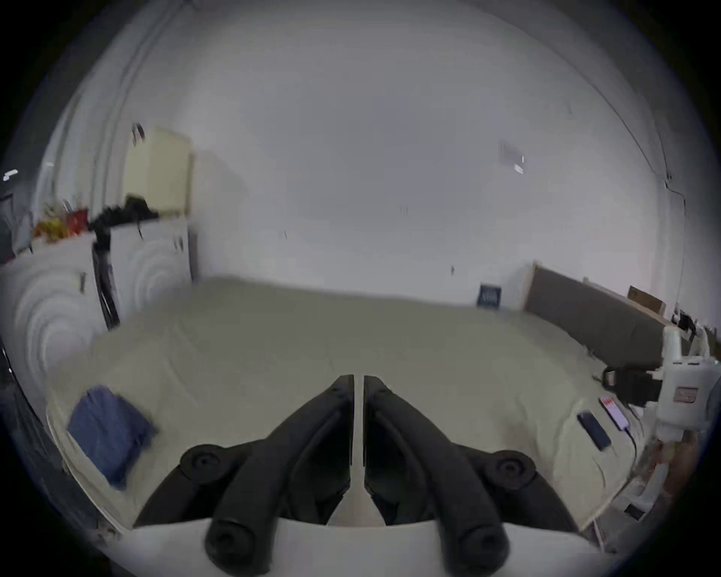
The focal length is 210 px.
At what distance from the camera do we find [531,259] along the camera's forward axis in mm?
1131

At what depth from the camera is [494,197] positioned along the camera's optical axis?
1.03m

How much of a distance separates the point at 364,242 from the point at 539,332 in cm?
103.1

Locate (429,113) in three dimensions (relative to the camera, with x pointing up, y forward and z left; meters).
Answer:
(0.993, 0.888, -0.387)

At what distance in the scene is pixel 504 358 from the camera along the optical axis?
61.1cm

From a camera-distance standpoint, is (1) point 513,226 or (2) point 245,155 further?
(1) point 513,226

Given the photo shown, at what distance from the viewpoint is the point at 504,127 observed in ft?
2.89

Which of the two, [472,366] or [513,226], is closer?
[472,366]

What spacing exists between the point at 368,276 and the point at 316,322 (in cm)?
50.1

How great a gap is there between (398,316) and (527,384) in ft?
1.87

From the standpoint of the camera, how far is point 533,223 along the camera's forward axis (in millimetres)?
1064

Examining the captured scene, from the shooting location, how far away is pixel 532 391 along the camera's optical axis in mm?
439

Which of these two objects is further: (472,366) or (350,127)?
(350,127)

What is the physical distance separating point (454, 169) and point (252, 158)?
1143 mm

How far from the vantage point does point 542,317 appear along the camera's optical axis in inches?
37.47

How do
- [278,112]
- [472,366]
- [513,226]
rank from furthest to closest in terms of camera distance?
[513,226]
[278,112]
[472,366]

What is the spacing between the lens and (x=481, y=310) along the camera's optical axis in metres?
1.08

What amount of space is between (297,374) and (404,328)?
1.459 feet

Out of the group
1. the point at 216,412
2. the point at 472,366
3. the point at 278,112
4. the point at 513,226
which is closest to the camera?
the point at 216,412

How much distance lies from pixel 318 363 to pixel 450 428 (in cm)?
35.3

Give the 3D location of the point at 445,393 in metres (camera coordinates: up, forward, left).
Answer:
(-0.257, 0.459, -0.208)

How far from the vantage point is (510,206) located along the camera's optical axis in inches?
41.02

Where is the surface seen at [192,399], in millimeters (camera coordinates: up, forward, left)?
(-231, 314, 352)
